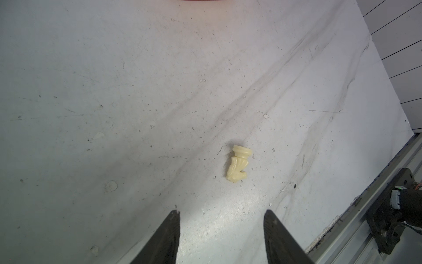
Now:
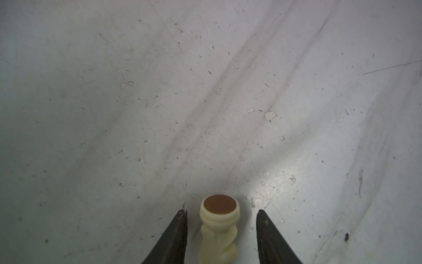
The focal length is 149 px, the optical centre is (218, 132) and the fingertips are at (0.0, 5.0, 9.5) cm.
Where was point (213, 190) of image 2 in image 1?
[236, 144]
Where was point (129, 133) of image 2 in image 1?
[200, 104]
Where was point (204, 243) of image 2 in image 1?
[231, 166]
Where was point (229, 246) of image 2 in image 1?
[242, 171]
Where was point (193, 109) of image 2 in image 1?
[231, 102]
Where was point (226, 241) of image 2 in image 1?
[243, 165]
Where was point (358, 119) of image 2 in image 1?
[304, 130]
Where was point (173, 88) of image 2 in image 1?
[223, 89]
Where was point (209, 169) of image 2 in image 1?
[235, 133]
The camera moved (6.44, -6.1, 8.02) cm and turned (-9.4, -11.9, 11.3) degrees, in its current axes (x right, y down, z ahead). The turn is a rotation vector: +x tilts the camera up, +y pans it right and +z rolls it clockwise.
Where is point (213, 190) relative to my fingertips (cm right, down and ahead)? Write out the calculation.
Same point in image 1: (236, 144)
Lens distortion: small
Without the rotation = (236, 144) rotated by (9.4, 11.9, -11.3) degrees = (268, 112)
Parallax in y = 112 - 190 = -78 px
Pixels from centre = 112 - 132 = -20 px
Depth = (focal length * move down - pixels from centre * move ahead) / parallax = (149 * (-6.1) - (-20) * 8.02) / (-78) = (-908.9 - (-160.4)) / (-78) = -748.5 / (-78) = 9.6 cm
Right of the camera: about -0.3 cm
Down from the camera: about 3.5 cm
From the fingertips = (right, down, depth) - fingertips = (-0.3, 3.5, 9.6) - (0.0, 5.0, 9.5) = (-0.3, -1.5, 0.1) cm
Would the fingertips close on that exact spot? maybe
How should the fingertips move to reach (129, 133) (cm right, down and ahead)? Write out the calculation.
Same point in image 1: (200, 104)
Lens distortion: small
Without the rotation = (200, 104) rotated by (9.4, 11.9, -11.3) degrees = (223, 79)
Parallax in x = 223 - 129 = 94 px
Pixels from centre = 223 - 218 = 5 px
Depth = (focal length * move right - pixels from centre * move ahead) / parallax = (149 * 6.44 - 5 * 8.02) / 94 = (959.56 - 40.1) / 94 = 919.46 / 94 = 9.8 cm
Right of the camera = (x - centre x) * depth / focal length = (129 - 218) * 9.8 / 149 = -5.9 cm
Down from the camera = (y - centre y) * depth / focal length = (133 - 132) * 9.8 / 149 = 0.1 cm
From the fingertips = (right, down, depth) - fingertips = (-5.9, 0.1, 9.8) - (0.0, 5.0, 9.5) = (-5.9, -4.9, 0.3) cm
Would the fingertips close on that exact spot? no
